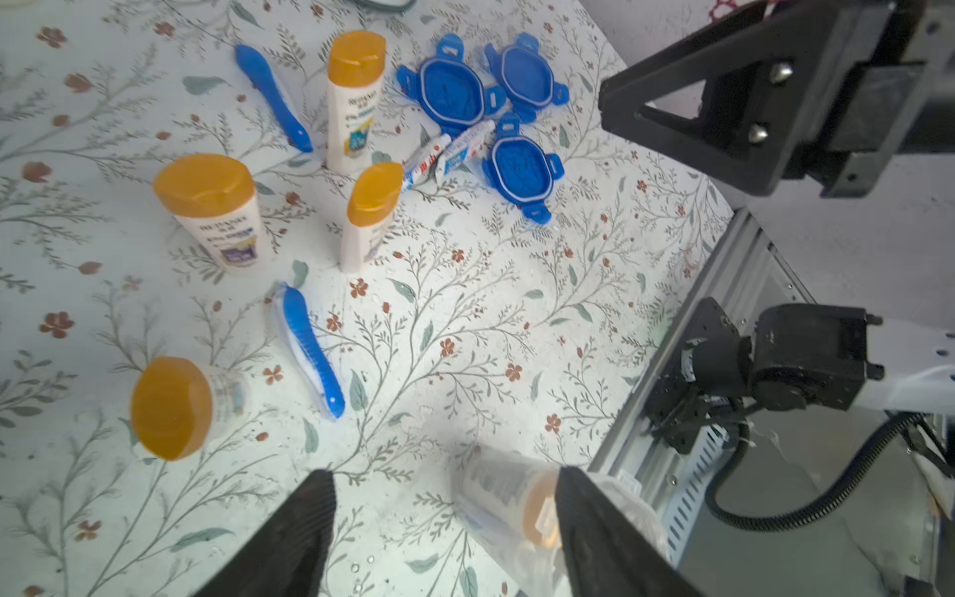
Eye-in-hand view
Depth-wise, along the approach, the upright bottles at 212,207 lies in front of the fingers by 11.3 cm.
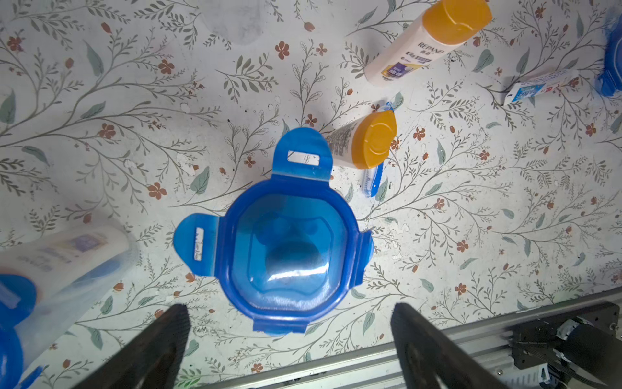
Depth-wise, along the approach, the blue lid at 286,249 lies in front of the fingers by 3.0 cm.
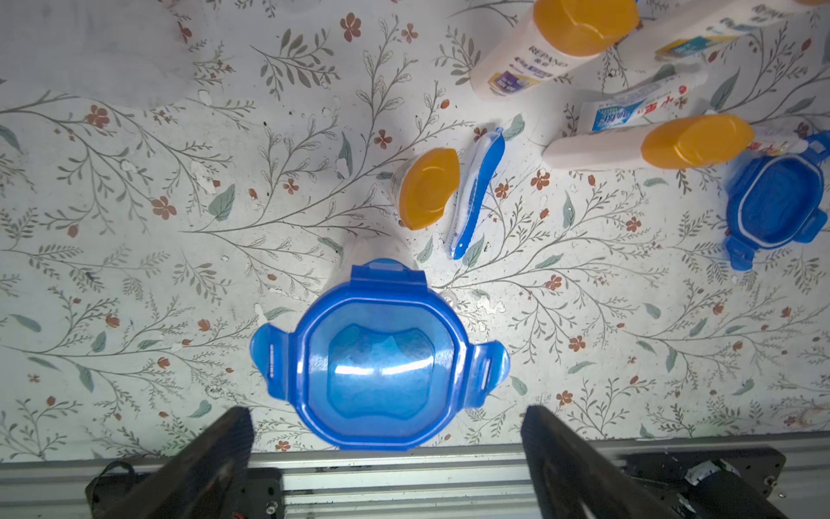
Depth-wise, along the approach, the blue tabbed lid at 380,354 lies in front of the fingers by 3.1 cm.
